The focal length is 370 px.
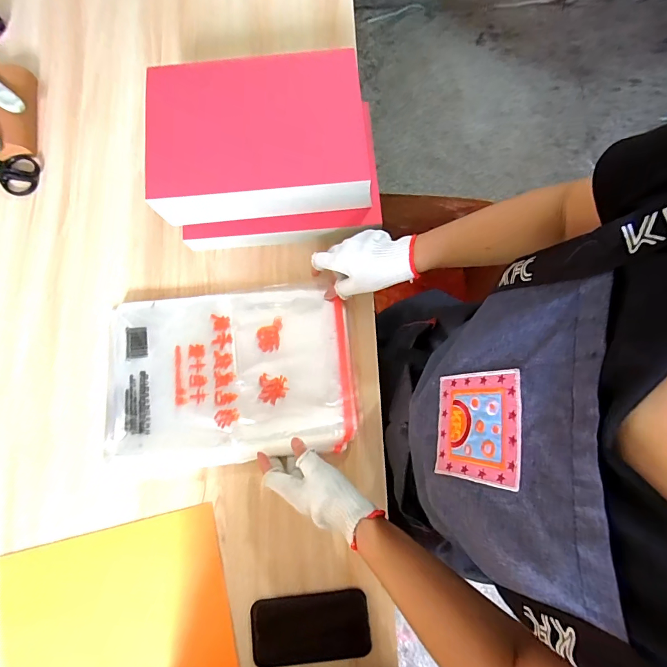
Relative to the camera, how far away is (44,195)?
619 mm

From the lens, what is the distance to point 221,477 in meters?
0.526

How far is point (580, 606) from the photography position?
0.645 ft

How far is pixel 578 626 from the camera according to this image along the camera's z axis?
20.0 cm

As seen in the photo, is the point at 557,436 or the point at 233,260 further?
the point at 233,260

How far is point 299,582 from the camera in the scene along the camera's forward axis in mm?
503

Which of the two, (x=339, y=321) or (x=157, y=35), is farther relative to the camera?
(x=157, y=35)

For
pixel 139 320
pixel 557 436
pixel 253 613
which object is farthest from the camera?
pixel 139 320

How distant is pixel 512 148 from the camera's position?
1559 mm

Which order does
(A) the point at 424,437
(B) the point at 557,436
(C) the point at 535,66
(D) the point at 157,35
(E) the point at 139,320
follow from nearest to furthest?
(B) the point at 557,436 < (A) the point at 424,437 < (E) the point at 139,320 < (D) the point at 157,35 < (C) the point at 535,66

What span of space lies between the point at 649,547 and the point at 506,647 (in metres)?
0.224

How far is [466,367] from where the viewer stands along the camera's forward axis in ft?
0.998

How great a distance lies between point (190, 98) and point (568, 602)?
2.221ft

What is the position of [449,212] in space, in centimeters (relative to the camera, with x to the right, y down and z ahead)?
(30.9, -32.3, 99.7)

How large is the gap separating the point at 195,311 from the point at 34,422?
31.4 centimetres

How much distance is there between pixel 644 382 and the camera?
18.6 cm

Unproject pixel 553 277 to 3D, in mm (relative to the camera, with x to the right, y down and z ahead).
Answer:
(152, -39, 259)

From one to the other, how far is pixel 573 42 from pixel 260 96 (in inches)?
76.66

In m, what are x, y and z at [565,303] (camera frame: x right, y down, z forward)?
(0.150, -0.019, 0.242)

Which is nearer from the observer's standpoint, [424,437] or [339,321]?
[424,437]

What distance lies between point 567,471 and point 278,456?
37.9cm

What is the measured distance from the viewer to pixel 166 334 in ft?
1.815

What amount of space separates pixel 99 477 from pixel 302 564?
30.8 cm
